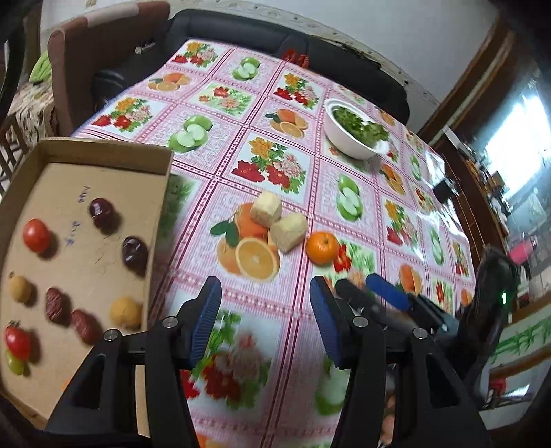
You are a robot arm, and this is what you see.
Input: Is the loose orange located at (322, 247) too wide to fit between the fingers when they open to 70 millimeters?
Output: no
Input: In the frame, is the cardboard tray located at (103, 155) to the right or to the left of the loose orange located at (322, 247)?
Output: left
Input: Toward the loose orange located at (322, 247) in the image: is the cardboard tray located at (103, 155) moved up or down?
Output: down
